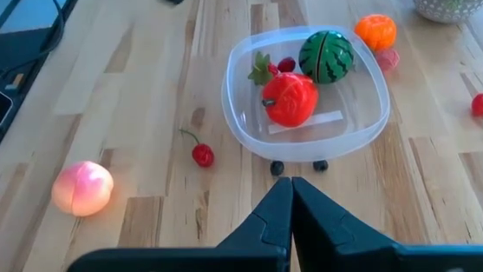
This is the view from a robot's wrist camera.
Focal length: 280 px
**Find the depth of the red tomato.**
0.301 m.

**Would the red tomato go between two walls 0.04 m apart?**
Nope.

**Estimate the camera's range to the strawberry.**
0.351 m.

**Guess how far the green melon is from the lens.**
0.320 m.

